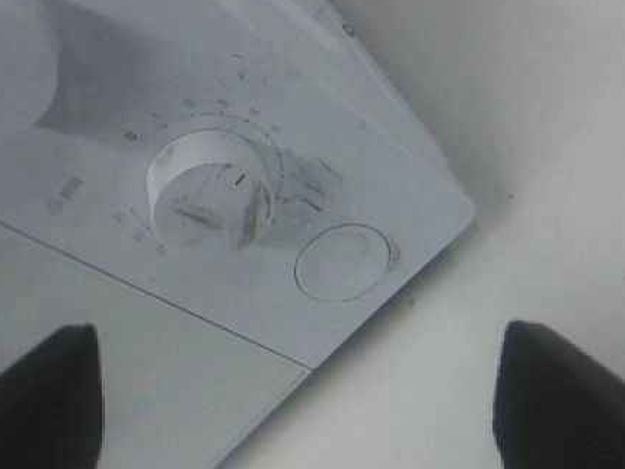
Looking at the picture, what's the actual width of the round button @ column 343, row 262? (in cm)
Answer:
About 3.6 centimeters
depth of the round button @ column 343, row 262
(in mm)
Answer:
About 261 millimeters
